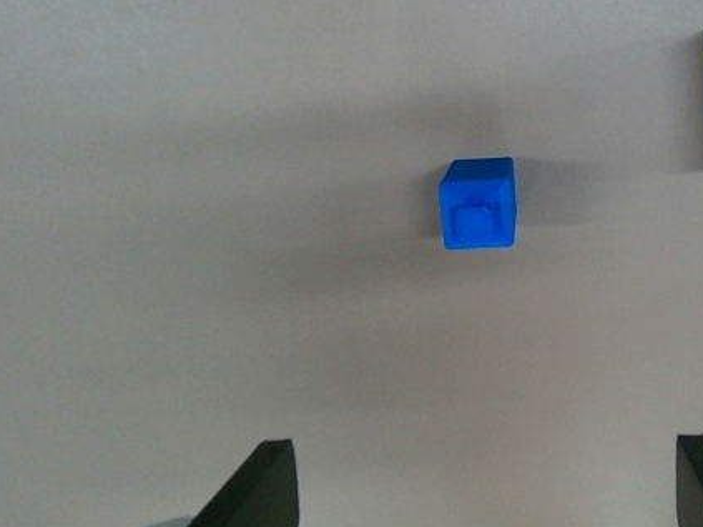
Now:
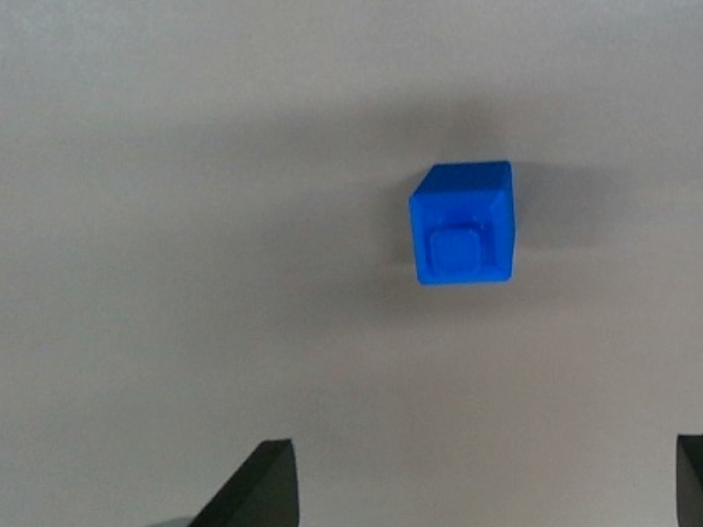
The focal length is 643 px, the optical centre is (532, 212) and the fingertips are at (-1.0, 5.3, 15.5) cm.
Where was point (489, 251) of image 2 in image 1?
[498, 224]
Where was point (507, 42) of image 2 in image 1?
[510, 66]
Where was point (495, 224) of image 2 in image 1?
[502, 204]
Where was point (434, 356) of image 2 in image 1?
[453, 308]
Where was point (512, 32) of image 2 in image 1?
[514, 59]
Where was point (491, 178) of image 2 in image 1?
[498, 170]
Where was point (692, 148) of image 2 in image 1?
[653, 147]
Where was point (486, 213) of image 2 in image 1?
[495, 196]
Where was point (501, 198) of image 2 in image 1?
[506, 185]
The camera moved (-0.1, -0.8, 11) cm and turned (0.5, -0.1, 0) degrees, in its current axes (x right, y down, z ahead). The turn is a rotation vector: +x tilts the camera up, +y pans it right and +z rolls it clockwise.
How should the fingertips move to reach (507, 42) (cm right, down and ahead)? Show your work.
Same point in image 1: (510, 66)
Lens distortion: small
Corrected for the turn = (510, 66) rotated by (-0.5, 0.1, 0) degrees = (511, 72)
Disparity in y = 72 - 42 = 30 px
Pixels from centre = 72 - 212 = -140 px
Depth = (focal length * move down - pixels from centre * move ahead) / disparity = (643 * (-0.8) - (-140) * 11) / 30 = (-514.4 - (-1540)) / 30 = 1025.6 / 30 = 34.2 cm
Right of the camera = (x - centre x) * depth / focal length = (507 - 532) * 34.2 / 643 = -1.3 cm
Down from the camera = (y - centre y) * depth / focal length = (42 - 212) * 34.2 / 643 = -9.0 cm
Offset = (right, down, depth) - fingertips = (-1.3, -9.0, 34.2) - (-1.0, 5.3, 15.5) = (-0.3, -14.3, 18.7) cm
Between the fingers? no
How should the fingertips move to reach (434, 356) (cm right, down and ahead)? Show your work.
Same point in image 1: (453, 308)
Lens distortion: small
Corrected for the turn = (453, 308) rotated by (-0.5, 0.1, 0) degrees = (454, 314)
Disparity in y = 314 - 356 = -42 px
Pixels from centre = 314 - 212 = 102 px
Depth = (focal length * move down - pixels from centre * move ahead) / disparity = (643 * (-0.8) - 102 * 11) / (-42) = (-514.4 - 1122) / (-42) = -1636.4 / (-42) = 39.0 cm
Right of the camera = (x - centre x) * depth / focal length = (434 - 532) * 39.0 / 643 = -5.9 cm
Down from the camera = (y - centre y) * depth / focal length = (356 - 212) * 39.0 / 643 = 8.7 cm
Offset = (right, down, depth) - fingertips = (-5.9, 8.7, 39.0) - (-1.0, 5.3, 15.5) = (-4.9, 3.4, 23.5) cm
Between the fingers? no
